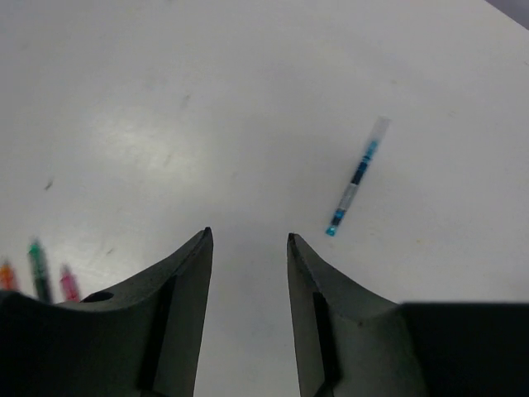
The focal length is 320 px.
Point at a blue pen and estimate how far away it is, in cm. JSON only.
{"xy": [381, 126], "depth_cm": 35.4}
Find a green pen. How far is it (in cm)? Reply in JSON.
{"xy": [37, 256], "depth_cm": 28.6}
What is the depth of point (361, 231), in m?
0.352
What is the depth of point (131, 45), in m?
0.298
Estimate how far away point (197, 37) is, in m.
0.310
